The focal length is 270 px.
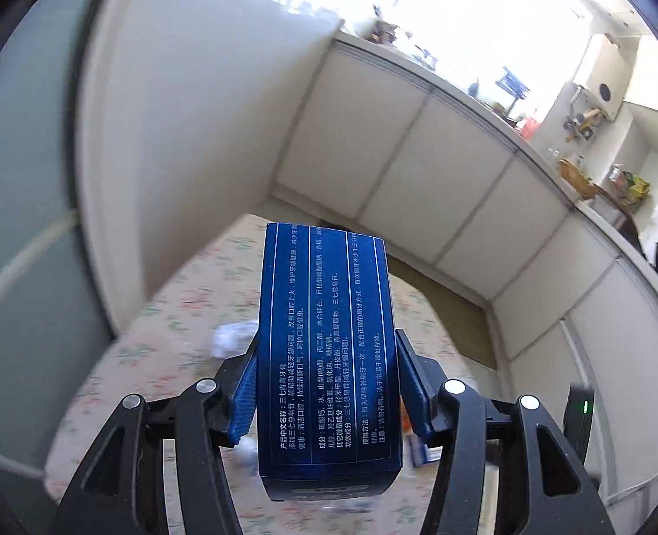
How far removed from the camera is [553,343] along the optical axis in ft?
2.230

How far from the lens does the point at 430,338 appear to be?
52.0 centimetres

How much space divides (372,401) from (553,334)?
1023 mm

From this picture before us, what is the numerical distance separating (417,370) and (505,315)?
1.229 m

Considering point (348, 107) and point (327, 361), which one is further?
point (348, 107)

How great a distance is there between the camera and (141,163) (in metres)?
0.336

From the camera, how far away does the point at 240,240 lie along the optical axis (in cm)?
48.8

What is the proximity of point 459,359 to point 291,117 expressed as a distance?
945 millimetres

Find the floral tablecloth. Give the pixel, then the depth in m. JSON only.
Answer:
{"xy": [189, 315], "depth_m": 0.336}

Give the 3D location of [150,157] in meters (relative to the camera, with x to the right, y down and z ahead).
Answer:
(-0.303, -0.186, 0.351)

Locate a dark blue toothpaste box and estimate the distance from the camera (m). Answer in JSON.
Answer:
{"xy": [327, 346], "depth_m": 0.103}

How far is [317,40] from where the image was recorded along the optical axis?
0.623 meters

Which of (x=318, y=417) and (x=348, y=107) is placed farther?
(x=348, y=107)

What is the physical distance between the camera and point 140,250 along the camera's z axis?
447mm

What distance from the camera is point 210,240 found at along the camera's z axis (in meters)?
0.793

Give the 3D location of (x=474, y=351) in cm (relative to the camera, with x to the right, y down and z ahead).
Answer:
(61.7, 35.4, 97.7)

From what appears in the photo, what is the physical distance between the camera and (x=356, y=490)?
85 mm

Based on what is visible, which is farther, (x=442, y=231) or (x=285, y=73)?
(x=442, y=231)

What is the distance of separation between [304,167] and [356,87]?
391 mm
